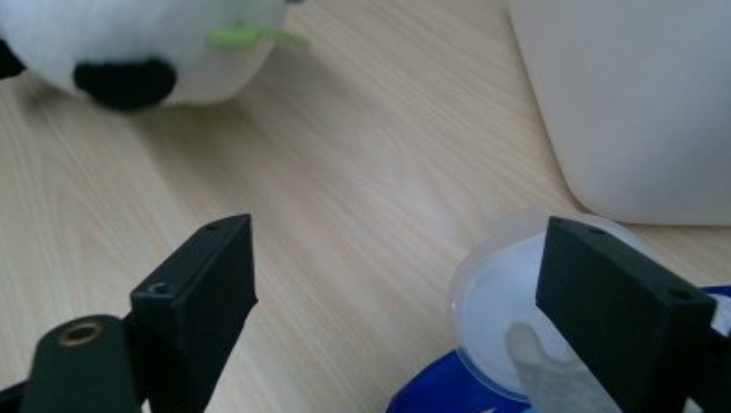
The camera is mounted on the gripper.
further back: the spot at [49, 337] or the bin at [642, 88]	The bin at [642, 88]
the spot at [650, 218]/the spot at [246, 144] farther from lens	The spot at [246, 144]
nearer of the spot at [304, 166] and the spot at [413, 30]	The spot at [304, 166]
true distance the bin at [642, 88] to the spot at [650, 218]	81 mm
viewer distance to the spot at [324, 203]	243 mm
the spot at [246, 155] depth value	264 mm
